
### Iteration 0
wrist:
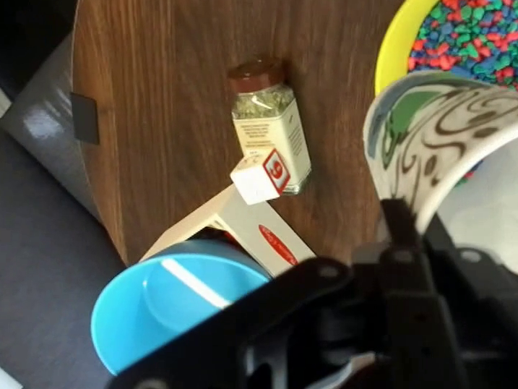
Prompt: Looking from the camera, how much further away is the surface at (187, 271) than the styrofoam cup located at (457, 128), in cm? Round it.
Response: roughly 28 cm

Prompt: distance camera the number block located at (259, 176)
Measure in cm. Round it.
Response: roughly 40 cm


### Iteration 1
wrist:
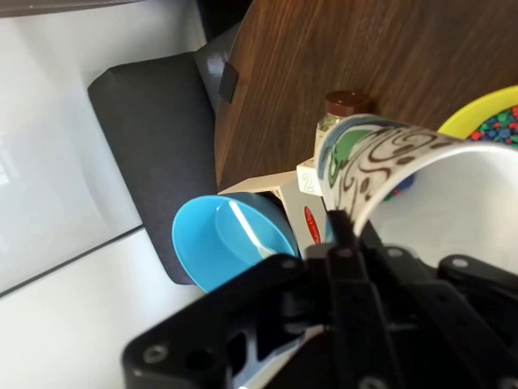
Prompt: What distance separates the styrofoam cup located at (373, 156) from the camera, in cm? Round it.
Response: roughly 17 cm

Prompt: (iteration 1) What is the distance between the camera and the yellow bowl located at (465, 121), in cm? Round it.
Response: roughly 29 cm

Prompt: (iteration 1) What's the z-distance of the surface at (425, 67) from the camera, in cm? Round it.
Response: roughly 35 cm

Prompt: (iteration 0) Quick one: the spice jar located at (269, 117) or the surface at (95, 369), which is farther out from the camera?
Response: the surface at (95, 369)

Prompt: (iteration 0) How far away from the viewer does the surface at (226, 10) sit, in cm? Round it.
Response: roughly 42 cm

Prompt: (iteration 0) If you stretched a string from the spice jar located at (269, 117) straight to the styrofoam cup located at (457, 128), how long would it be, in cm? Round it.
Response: roughly 25 cm

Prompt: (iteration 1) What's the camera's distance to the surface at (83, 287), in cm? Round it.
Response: roughly 166 cm

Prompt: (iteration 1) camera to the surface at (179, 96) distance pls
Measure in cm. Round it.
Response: roughly 154 cm

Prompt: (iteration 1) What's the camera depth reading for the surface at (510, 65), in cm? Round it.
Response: roughly 30 cm

